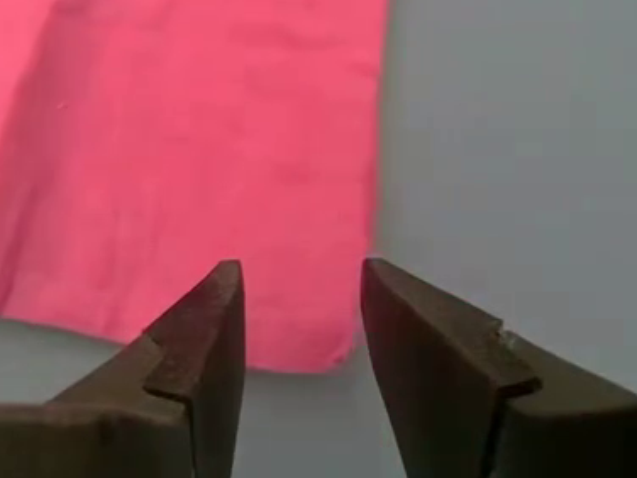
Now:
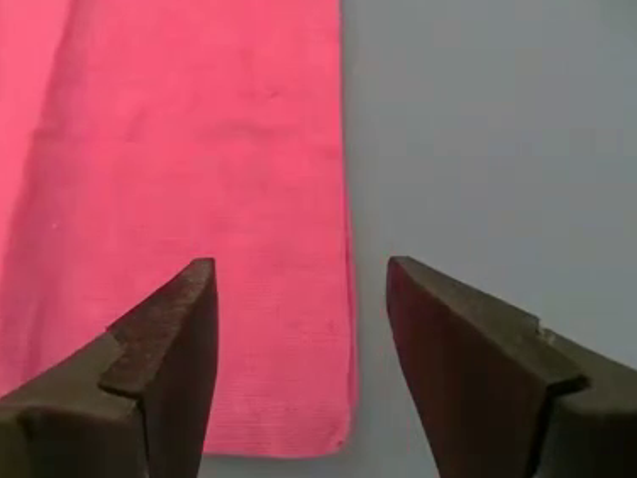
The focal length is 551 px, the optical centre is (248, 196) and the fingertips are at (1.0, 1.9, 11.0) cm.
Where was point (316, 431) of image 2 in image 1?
[315, 347]
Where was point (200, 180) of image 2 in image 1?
[224, 81]
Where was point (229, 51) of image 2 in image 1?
out of view
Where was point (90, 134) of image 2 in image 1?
[113, 19]
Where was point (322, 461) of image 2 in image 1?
[318, 375]
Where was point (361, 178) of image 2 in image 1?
[395, 102]
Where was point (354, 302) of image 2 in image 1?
[371, 223]
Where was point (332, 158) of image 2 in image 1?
[368, 76]
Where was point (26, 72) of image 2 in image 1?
out of view
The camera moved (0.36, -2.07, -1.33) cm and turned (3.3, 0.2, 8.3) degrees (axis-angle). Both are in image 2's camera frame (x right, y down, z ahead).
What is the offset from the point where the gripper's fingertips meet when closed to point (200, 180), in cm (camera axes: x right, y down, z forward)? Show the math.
Match in image 1: (224, 81)
Lens distortion: small
With the camera's turn undone = (224, 81) rotated by (-3.3, -0.2, -8.3) degrees = (208, 118)
Parallax in y = 118 - 180 = -62 px
Pixels from centre = 118 - 196 = -78 px
Depth = (focal length · move down - pixels from centre · move ahead) / parallax = (551 · (-2.07) - (-78) · (-1.33)) / (-62) = (-1140.57 - 103.74) / (-62) = -1244.31 / (-62) = 20.1 cm
Right of the camera = (x - centre x) · depth / focal length = (200 - 248) · 20.1 / 551 = -1.8 cm
Down from the camera = (y - centre y) · depth / focal length = (180 - 196) · 20.1 / 551 = -0.6 cm
From the fingertips = (right, down, depth) - fingertips = (-1.8, -0.6, 20.1) - (1.0, 1.9, 11.0) = (-2.8, -2.5, 9.1) cm
Between the fingers? no
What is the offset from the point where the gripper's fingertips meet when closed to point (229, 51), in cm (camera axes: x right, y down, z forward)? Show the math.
Match in image 1: out of view, so can't triangulate
Depth by eye ≈ 22.4 cm
Right of the camera = (x - centre x) · depth / focal length = (229 - 248) · 22.4 / 551 = -0.8 cm
Down from the camera = (y - centre y) · depth / focal length = (51 - 196) · 22.4 / 551 = -5.9 cm
From the fingertips = (right, down, depth) - fingertips = (-0.8, -5.9, 22.4) - (1.0, 1.9, 11.0) = (-1.8, -7.8, 11.4) cm
Between the fingers? no
